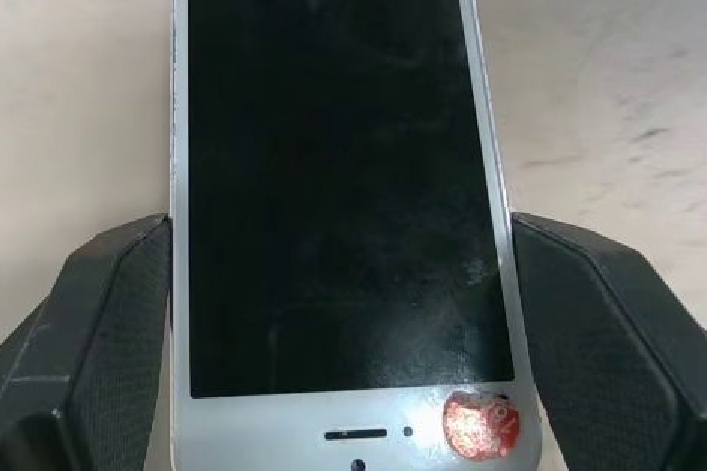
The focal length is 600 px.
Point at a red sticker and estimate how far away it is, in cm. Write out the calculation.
Location: (479, 425)
Edges: (443, 426), (521, 426)
Size in the image = 521 - 443 = 78 px
Actual size ≈ 1.2 cm
Depth = focal length × actual size / size in the image = 600 × 1.2 / 78 = 9.2 cm
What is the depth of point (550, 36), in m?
0.128
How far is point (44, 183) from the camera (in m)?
0.127
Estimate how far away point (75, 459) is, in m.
0.061
